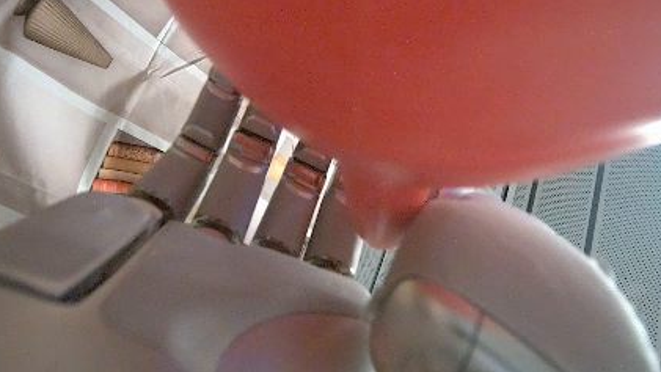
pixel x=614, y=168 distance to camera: 132.3 centimetres
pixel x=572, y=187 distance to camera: 141.2 centimetres
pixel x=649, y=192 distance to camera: 122.1 centimetres
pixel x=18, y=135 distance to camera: 47.1 centimetres
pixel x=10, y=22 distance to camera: 45.2 centimetres
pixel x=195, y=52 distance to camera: 64.6 centimetres
